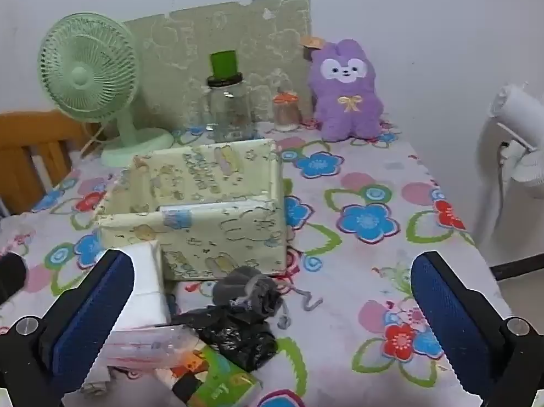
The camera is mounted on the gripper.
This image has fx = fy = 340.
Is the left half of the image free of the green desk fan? No.
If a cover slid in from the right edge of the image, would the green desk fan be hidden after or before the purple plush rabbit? After.
